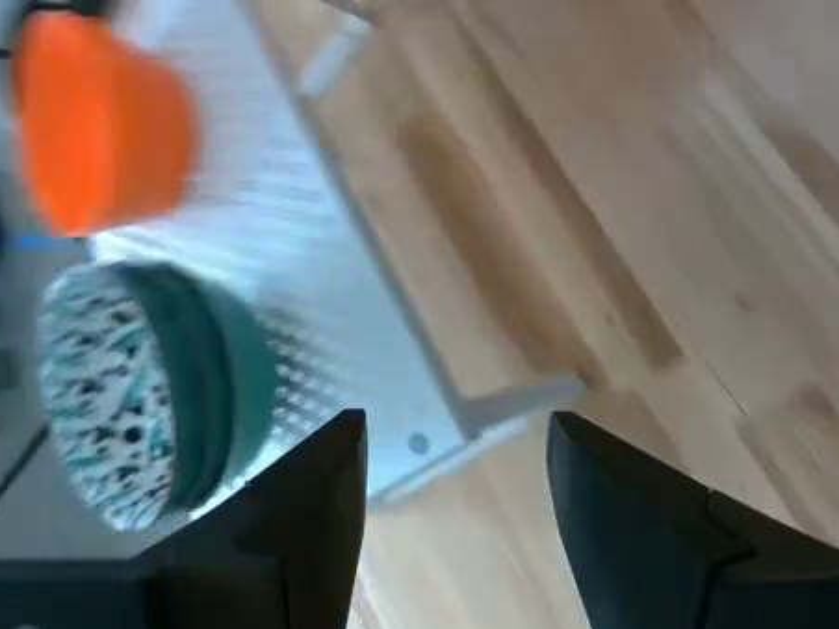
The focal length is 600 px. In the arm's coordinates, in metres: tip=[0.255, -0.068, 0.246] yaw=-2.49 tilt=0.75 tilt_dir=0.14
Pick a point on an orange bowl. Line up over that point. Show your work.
Orange bowl: at (103, 121)
Going straight down, the gripper lands at: (744, 372)
Error right in the image ≈ -0.247 m
Error up in the image ≈ 0.126 m
Image right, in the arm's axes = (cos(yaw), sin(yaw)) = (cos(-2.49), sin(-2.49)) = (-0.795, -0.606)
Image up, in the arm's axes = (-sin(yaw), cos(yaw)) = (0.606, -0.795)
Move = error right × image right + error up × image up = -0.247 × (-0.795, -0.606) + 0.126 × (0.606, -0.795) = (0.273, 0.050) m
Goal = tip + move = (0.255, -0.068) + (0.273, 0.050) = (0.528, -0.018) m
Distance to move = √(0.273² + 0.050²) = 0.278 m
Lined up before the move (within 0.02 m)? 0.278 ≥ 0.02, so no
